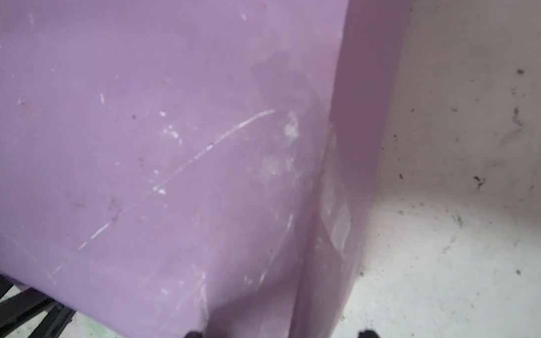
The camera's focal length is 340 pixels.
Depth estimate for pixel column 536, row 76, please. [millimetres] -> 119 millimetres
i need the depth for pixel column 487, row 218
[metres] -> 0.131 metres
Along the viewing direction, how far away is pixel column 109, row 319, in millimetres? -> 114 millimetres
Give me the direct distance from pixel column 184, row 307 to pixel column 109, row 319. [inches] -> 1.3 inches
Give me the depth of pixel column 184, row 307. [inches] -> 3.9 inches
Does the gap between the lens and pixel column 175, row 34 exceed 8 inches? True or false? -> false
